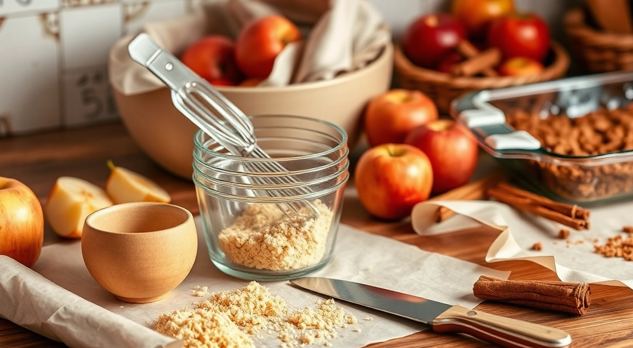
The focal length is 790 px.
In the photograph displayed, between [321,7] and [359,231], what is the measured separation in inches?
16.7

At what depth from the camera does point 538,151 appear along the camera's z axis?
3.30 feet

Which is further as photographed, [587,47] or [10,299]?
[587,47]

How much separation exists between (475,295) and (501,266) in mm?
102

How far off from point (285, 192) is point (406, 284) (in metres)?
0.17

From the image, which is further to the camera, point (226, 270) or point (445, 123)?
point (445, 123)

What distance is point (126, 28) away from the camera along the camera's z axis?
1.31 meters

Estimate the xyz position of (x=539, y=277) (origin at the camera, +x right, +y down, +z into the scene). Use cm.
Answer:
(25, 12, 88)

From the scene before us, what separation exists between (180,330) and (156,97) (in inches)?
16.9

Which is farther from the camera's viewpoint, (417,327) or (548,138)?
(548,138)

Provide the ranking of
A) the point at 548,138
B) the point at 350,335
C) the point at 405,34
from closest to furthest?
1. the point at 350,335
2. the point at 548,138
3. the point at 405,34

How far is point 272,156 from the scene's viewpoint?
1.04 m

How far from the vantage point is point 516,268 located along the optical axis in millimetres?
907

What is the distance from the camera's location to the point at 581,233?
984 millimetres

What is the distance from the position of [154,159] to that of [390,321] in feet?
1.69

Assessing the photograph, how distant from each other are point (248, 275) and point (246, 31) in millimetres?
425

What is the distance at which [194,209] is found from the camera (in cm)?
107

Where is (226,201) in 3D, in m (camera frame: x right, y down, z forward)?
(-0.10, 0.03, 0.88)

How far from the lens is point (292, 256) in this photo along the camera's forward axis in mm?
862

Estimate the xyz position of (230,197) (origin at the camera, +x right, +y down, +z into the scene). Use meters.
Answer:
(-0.09, 0.03, 0.87)

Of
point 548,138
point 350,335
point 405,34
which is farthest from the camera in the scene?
point 405,34

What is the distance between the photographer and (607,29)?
56.5 inches

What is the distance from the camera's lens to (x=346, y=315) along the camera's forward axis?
0.79 m
